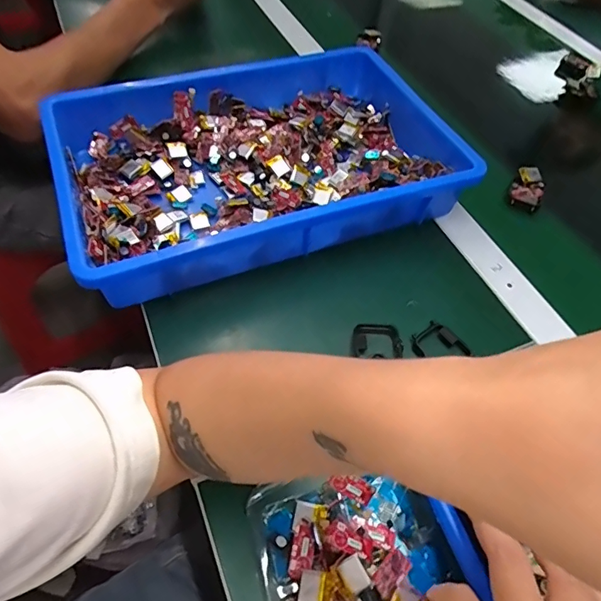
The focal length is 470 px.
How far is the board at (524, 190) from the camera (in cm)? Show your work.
Endpoints: (531, 166), (531, 213)
Physical size ≈ 5.1 cm
Size in pixels = 213 - 166 = 47 px
Depth = focal length × physical size / size in pixels = 470 × 5.1 / 47 = 51.0 cm
